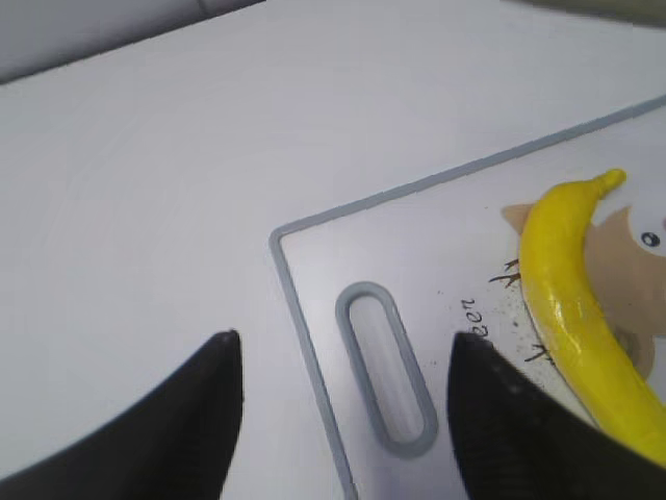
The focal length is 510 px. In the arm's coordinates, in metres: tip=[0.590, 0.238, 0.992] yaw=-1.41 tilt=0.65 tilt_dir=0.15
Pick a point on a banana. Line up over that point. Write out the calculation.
Banana: pixel (590, 359)
Where the gripper would land: (337, 383)
Gap right in the picture: about 0.146 m
Gap up in the picture: about 0.015 m
Picture right, in the arm's axes = (cos(yaw), sin(yaw)) = (cos(-1.41), sin(-1.41)) = (0.160, -0.987)
Picture up, in the arm's axes = (-sin(yaw), cos(yaw)) = (0.987, 0.160)
Move = gap right * picture right + gap up * picture up = 0.146 * (0.160, -0.987) + 0.015 * (0.987, 0.160) = (0.038, -0.142) m
Goal = tip + move = (0.590, 0.238) + (0.038, -0.142) = (0.628, 0.096) m
Length of the move = sqrt(0.038^2 + (-0.142)^2) = 0.147 m
Lined up before the move (within 0.02 m)? 0.147 >= 0.02, so no
